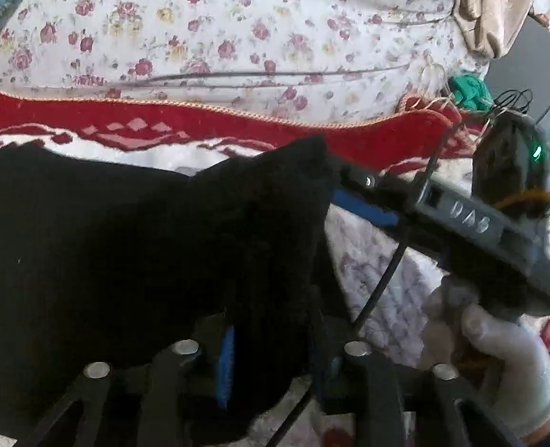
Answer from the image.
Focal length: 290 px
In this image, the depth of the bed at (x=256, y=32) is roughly 0.368 metres.
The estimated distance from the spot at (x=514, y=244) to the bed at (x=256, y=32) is 0.415 metres.
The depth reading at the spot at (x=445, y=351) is 0.149 metres.
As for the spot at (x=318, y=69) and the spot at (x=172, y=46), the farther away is the spot at (x=318, y=69).
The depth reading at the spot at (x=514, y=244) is 0.108 metres.
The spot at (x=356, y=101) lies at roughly 0.477 metres from the camera.
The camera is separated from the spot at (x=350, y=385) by 0.071 metres.
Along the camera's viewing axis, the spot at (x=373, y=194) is 0.155 metres out.
